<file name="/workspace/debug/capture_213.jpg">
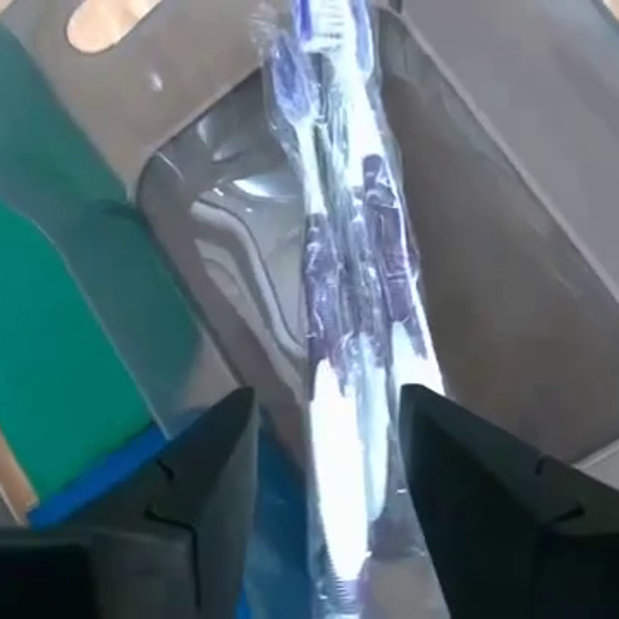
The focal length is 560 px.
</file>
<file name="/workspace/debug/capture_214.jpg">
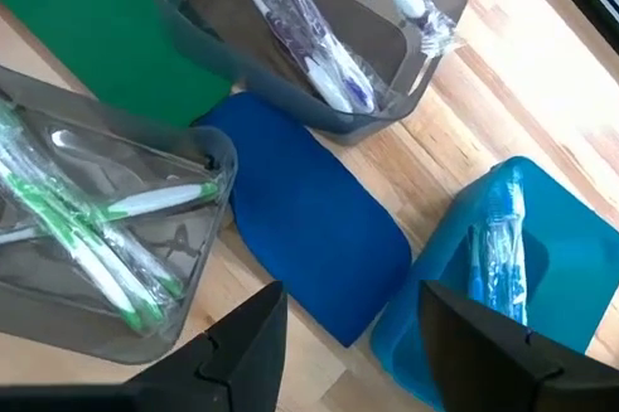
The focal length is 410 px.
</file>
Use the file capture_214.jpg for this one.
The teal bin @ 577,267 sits 31.1 cm from the gripper's fingertips.
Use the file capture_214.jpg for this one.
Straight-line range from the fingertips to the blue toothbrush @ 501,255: 23.2 cm.
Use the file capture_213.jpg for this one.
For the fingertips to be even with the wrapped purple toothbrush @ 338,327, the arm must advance 6.0 cm.
